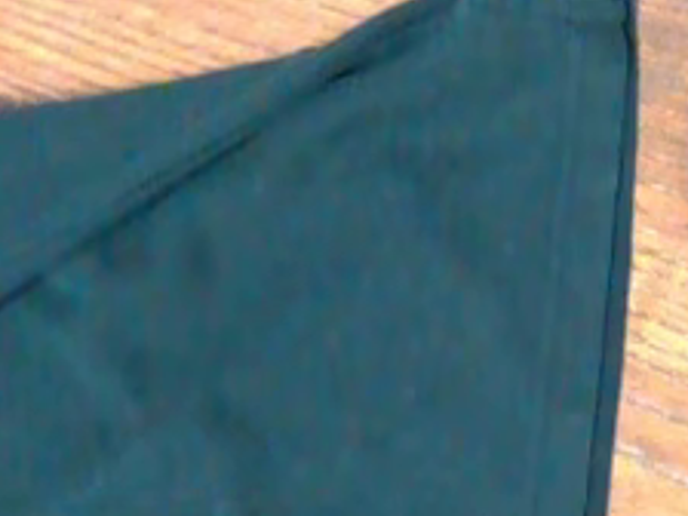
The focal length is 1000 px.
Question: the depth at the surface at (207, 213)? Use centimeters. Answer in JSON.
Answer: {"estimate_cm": 32.4}

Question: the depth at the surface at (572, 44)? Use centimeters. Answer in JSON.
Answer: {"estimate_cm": 30.8}

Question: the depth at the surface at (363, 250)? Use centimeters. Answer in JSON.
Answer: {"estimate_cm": 30.8}

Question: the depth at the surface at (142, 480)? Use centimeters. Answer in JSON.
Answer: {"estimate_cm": 30.8}

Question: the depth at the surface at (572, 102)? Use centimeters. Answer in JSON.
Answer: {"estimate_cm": 30.3}

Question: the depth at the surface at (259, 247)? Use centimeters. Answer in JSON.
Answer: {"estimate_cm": 31.7}

